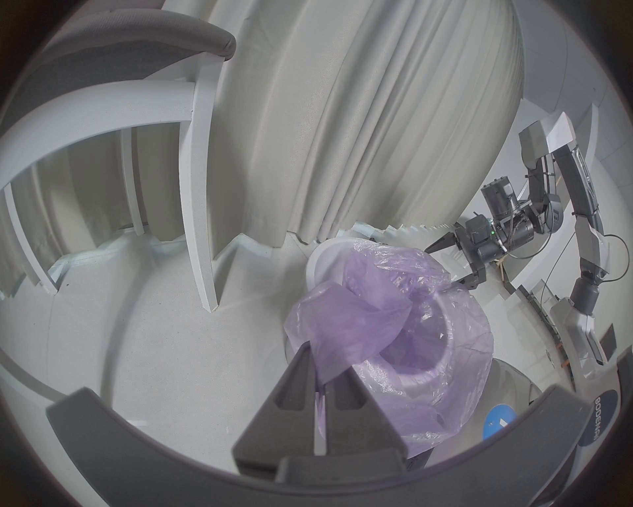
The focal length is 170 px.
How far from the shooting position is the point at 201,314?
0.323 meters

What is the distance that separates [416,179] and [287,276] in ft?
2.694

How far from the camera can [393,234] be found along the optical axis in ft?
3.366

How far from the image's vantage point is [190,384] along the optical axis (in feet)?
0.703

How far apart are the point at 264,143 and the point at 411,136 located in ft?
2.110

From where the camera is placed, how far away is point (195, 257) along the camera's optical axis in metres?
0.233

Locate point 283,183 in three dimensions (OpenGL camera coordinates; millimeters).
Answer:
(-81, 173, -395)

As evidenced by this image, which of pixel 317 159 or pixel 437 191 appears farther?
pixel 437 191

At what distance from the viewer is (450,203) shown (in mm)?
1353

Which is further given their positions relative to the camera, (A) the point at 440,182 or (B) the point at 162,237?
(A) the point at 440,182

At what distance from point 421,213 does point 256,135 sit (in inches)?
44.92

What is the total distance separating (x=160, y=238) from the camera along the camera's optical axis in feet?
1.217

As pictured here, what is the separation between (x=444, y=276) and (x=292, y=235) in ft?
1.629

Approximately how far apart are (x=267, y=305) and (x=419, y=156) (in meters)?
0.863

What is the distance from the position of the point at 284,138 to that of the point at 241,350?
46.6 cm

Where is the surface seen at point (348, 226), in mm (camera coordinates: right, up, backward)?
(145, 129, -763)

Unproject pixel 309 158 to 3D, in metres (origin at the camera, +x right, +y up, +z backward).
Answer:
(-0.020, 0.273, -0.445)

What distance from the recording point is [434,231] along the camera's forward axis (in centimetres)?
145.4

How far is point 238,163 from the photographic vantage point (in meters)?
0.344

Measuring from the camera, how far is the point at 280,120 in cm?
31.4

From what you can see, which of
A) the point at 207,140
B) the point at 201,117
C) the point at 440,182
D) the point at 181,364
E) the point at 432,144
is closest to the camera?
the point at 201,117

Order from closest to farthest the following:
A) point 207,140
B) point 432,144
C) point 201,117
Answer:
point 201,117 < point 207,140 < point 432,144

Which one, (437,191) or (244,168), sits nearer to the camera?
(244,168)
